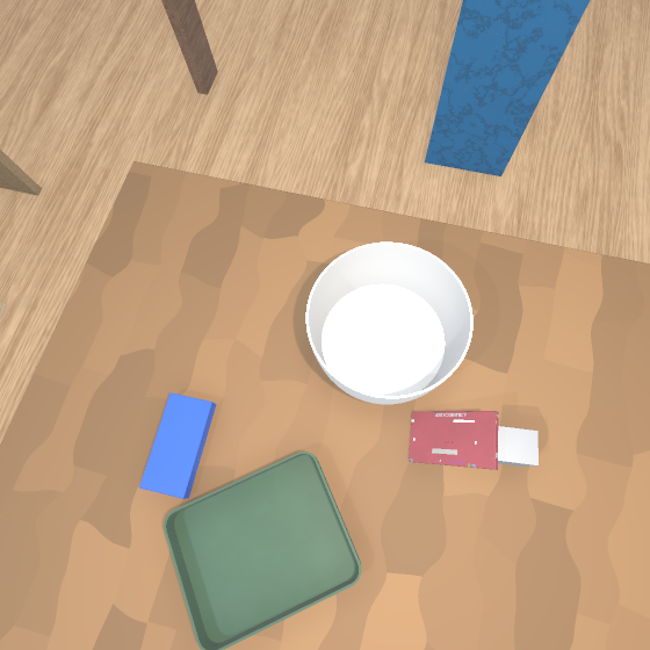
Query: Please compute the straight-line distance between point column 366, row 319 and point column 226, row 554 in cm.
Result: around 37.0 cm
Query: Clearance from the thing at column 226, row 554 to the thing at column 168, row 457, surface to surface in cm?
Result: around 0.8 cm
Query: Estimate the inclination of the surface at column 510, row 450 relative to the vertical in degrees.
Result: around 90°
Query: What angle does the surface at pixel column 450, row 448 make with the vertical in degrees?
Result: around 47°
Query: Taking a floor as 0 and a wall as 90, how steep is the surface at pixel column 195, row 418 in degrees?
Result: around 0°
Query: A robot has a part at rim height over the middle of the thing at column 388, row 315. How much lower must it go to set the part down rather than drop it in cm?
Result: around 10.7 cm
